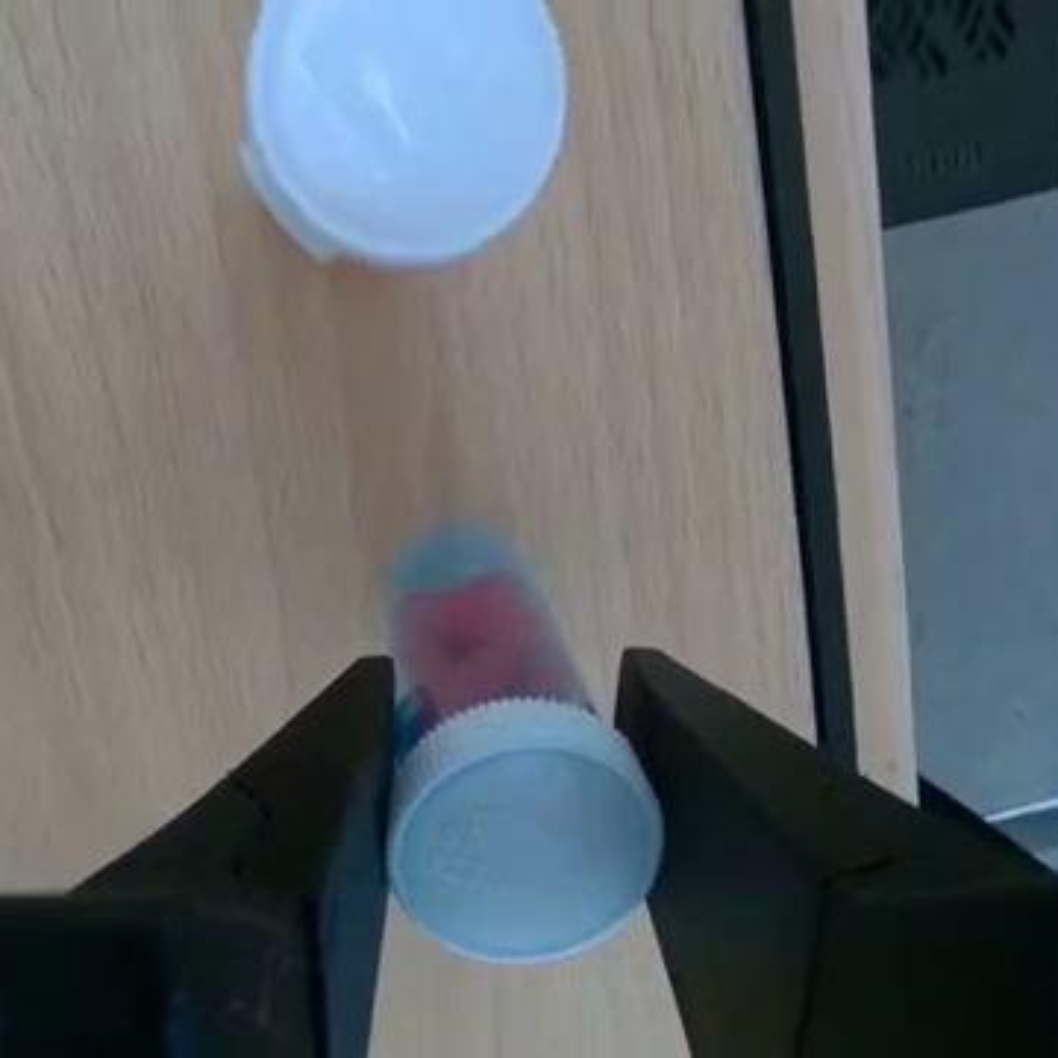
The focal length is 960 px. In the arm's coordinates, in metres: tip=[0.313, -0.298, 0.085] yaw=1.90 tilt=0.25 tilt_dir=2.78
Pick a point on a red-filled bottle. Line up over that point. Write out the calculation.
Red-filled bottle: pixel (501, 771)
Where the gripper would land: (499, 691)
Error right in the picture ~ -0.006 m
Error up in the picture ~ 0.001 m
Picture right, in the arm's axes = (cos(yaw), sin(yaw)) = (cos(1.90), sin(1.90)) = (-0.323, 0.946)
Picture up, in the arm's axes = (-sin(yaw), cos(yaw)) = (-0.946, -0.323)
Move = error right * picture right + error up * picture up = -0.006 * (-0.323, 0.946) + 0.001 * (-0.946, -0.323) = (0.001, -0.006) m
Target = tip + move = (0.313, -0.298) + (0.001, -0.006) = (0.314, -0.304) m
Distance to move = sqrt(0.001**2 + (-0.006)**2) = 0.006 m
Already lined up (within 0.02 m)? 0.006 < 0.02, so yes
